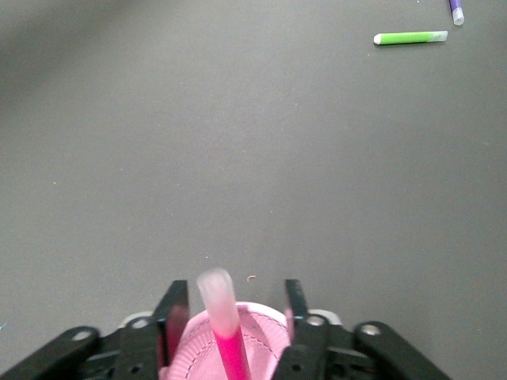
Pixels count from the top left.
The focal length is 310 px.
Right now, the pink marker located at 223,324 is 0.017 meters from the gripper tips.
